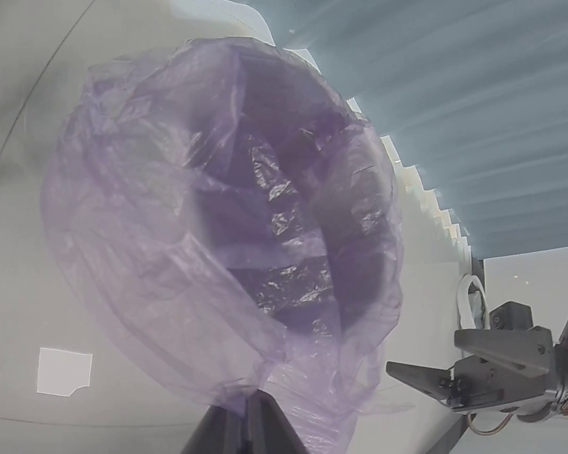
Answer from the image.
Input: What's the depth of the point at <477, 240> in this frame?
Output: 146.2 cm.
Input: What's the depth of the point at <106, 419> in this frame?
Output: 23.9 cm.
Input: What's the depth of the point at <432, 333> in this frame?
Output: 99.7 cm.
